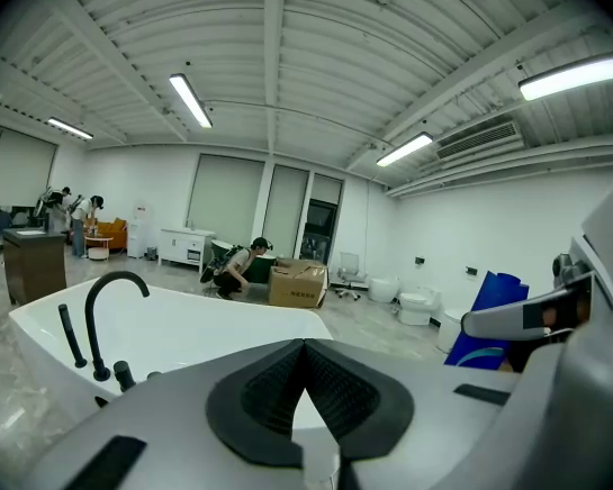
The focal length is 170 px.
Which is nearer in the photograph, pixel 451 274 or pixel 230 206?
pixel 451 274

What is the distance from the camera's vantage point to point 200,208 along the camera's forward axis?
3495 millimetres

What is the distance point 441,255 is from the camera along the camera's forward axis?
264.8 cm

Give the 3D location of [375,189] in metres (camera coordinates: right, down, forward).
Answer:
(1.720, -1.420, 4.061)

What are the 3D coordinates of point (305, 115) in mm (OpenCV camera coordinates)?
(-7, -1788, 2053)

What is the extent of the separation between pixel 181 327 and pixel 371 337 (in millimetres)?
1971

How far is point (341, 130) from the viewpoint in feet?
8.66

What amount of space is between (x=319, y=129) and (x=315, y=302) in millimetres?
2921

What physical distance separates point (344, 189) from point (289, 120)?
1973mm

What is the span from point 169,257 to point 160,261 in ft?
0.80

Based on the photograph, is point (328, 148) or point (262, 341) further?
point (328, 148)

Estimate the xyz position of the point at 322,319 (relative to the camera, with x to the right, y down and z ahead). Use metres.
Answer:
(0.215, 1.005, 2.143)

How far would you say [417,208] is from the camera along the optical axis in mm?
3400

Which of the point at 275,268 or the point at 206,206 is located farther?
the point at 206,206

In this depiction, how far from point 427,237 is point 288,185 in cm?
320.3

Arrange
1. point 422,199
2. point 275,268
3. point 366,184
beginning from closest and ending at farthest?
point 275,268
point 422,199
point 366,184

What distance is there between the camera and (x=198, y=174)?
11.346 feet

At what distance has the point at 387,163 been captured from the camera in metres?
2.72

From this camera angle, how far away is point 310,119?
247.7 cm

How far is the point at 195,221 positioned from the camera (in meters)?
3.47

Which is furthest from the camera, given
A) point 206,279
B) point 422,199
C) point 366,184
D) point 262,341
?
point 366,184

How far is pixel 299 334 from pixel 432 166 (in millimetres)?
3673

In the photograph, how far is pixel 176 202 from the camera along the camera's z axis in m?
3.28
